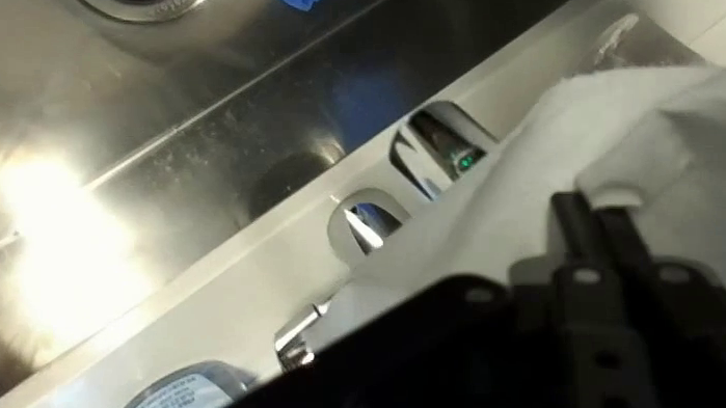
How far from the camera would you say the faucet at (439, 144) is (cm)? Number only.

22.3

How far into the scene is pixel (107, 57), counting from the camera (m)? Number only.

0.566

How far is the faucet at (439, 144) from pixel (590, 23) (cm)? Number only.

37.6

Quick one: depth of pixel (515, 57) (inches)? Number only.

21.1

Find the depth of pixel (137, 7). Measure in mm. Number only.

560

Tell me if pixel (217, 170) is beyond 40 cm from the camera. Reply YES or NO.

YES

